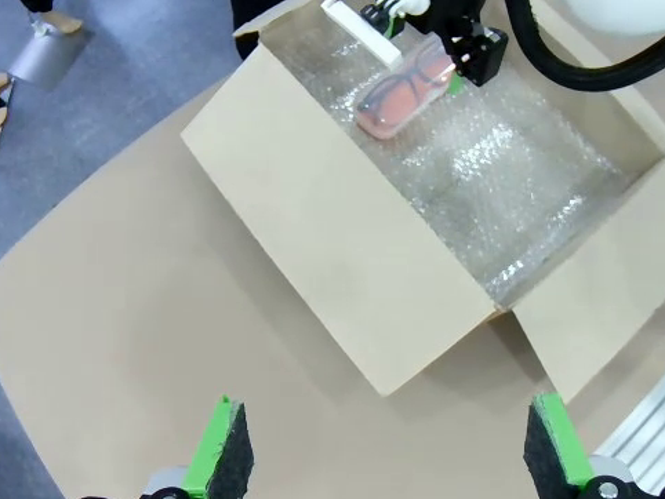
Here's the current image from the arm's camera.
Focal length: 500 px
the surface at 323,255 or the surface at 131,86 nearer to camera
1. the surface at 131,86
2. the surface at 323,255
2
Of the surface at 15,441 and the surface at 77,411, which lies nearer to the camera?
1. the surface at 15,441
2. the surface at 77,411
2
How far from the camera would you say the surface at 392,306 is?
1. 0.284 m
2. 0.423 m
2
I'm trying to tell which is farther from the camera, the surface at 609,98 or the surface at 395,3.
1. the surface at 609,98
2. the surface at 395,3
1
